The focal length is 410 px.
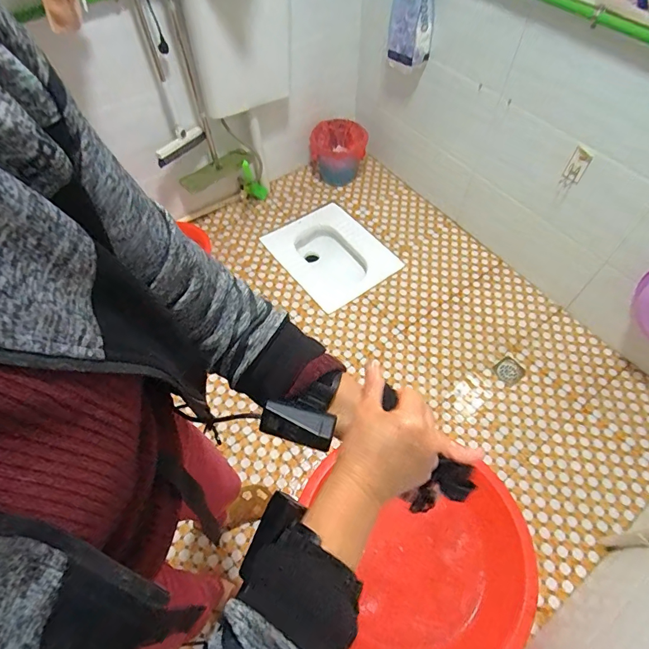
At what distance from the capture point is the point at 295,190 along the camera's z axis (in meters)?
2.02

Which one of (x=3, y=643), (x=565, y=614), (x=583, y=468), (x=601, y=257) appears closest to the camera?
(x=3, y=643)

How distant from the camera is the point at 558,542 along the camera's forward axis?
1.18 m

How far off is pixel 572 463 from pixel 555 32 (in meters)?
1.29

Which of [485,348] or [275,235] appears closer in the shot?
[485,348]

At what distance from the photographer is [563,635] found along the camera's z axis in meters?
1.04

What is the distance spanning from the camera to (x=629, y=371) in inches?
57.81

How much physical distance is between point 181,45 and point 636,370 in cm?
189.6

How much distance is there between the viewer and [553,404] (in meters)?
1.41

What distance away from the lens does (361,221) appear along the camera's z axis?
6.168 ft

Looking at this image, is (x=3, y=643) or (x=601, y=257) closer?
(x=3, y=643)

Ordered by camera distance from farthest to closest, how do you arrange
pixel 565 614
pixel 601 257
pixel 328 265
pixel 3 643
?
pixel 328 265, pixel 601 257, pixel 565 614, pixel 3 643

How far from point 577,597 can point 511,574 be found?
21.2 centimetres

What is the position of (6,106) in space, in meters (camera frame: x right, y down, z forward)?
(-0.141, -0.097, 0.183)

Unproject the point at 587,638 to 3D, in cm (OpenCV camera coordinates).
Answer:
(64.1, 76.5, 100.7)

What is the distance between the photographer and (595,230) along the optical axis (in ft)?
4.62

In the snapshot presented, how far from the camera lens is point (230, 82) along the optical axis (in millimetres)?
1417

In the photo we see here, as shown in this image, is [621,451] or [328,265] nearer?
[621,451]

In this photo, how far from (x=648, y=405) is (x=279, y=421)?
1537 mm

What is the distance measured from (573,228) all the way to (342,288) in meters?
0.91

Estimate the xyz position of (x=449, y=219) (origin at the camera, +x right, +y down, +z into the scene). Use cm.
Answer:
(56.7, -47.4, 186.7)

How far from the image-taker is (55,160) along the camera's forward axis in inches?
8.02

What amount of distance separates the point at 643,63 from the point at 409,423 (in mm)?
1226
